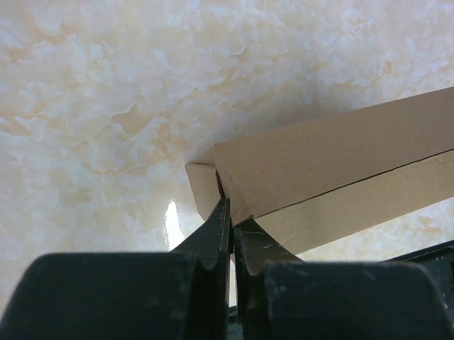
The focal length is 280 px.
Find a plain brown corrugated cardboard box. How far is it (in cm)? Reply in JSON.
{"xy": [319, 180], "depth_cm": 15.1}
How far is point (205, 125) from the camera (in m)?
0.33
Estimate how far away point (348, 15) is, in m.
0.36
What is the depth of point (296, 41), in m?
0.35
